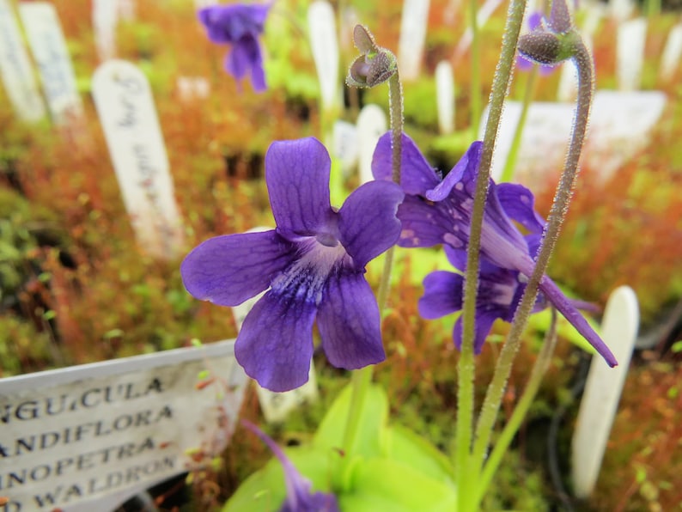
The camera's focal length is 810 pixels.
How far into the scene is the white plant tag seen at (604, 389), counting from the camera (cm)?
20.0 cm or so.
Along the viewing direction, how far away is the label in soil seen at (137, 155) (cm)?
It's roughly 26.3 cm from the lens.
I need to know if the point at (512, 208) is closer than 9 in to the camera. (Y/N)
Y
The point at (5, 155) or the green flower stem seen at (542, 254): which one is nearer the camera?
That's the green flower stem seen at (542, 254).
